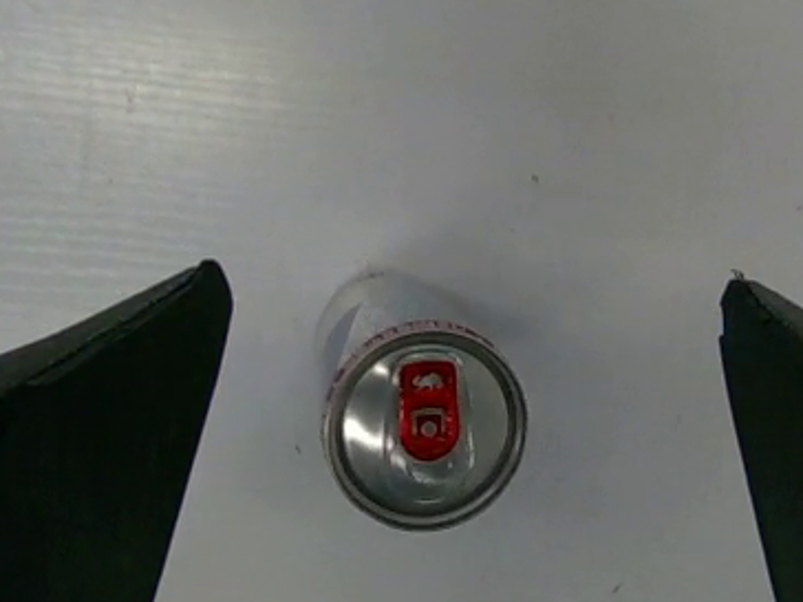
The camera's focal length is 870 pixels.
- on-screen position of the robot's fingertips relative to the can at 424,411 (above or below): Above.
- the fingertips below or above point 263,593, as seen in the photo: Above.
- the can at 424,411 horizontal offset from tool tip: 1.4 cm left.
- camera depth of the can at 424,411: 21.4 cm.
